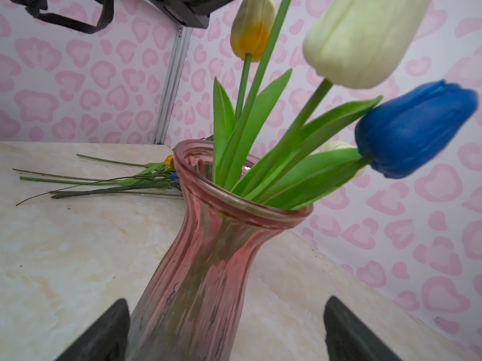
(1) If the arms must not cross, with one working from the image's left and the other from its right, which object goes to the left arm, the vase or the blue tulip near (409, 127)?
Solution: The vase.
(2) Should the photographer's focus distance for the blue tulip near (409, 127) be set nearer or farther compared with that for the vase?
Solution: Nearer.
(3) Which direction, right or left, would you tug the yellow tulip near (357, 41) to get it farther from the middle of the image?
Solution: Right.
(4) Reading the picture as a north-up map, is the blue tulip near (409, 127) further south than the yellow tulip near (357, 41)?
Solution: Yes.
(5) Explaining to a person looking back at the camera: is the vase on their right or left relative to the yellow tulip near (357, 41)?
Solution: Right.
(6) Would the lens need a shorter focus distance for the yellow tulip near (357, 41) than for the vase?
Solution: Yes.
